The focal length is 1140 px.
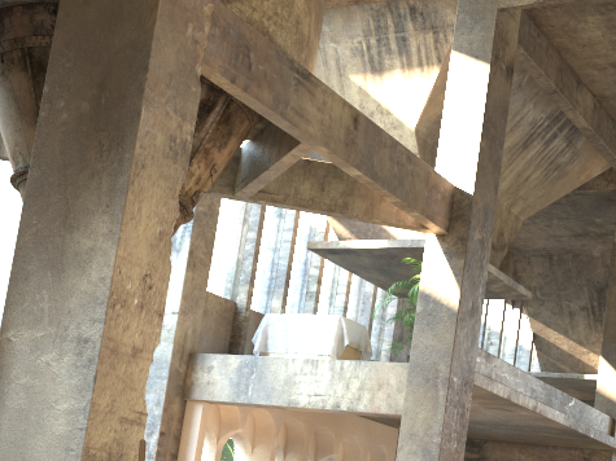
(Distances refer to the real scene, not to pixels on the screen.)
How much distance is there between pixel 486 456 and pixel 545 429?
10.3ft

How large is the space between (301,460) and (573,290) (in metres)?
10.4

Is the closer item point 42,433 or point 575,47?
point 42,433

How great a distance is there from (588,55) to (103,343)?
1166 centimetres

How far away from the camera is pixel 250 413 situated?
18561mm

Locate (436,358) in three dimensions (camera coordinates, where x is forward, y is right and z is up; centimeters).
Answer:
(1449, 164, -163)

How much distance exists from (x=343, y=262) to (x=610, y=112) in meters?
5.22

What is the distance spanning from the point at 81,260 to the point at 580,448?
14191mm

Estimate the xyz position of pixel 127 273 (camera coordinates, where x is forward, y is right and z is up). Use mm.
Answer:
(8522, -1337, -329)

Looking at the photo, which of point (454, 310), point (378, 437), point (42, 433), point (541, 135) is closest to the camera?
point (42, 433)

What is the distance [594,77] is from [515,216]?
3.24 metres

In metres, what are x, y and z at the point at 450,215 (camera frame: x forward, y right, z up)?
(14.99, 1.86, 0.18)

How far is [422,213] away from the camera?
1432 centimetres

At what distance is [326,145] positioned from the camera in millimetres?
12490

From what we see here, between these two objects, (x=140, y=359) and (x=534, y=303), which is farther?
(x=534, y=303)

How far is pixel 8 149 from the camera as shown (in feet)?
40.7

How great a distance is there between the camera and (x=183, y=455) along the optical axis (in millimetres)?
16832

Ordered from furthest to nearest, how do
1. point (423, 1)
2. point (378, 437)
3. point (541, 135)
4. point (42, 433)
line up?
1. point (378, 437)
2. point (541, 135)
3. point (423, 1)
4. point (42, 433)

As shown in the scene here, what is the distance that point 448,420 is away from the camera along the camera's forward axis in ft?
46.7

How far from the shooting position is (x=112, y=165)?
872cm

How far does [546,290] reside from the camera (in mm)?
27367

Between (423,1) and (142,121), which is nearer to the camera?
(142,121)

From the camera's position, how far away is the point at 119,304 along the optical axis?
8.44 meters
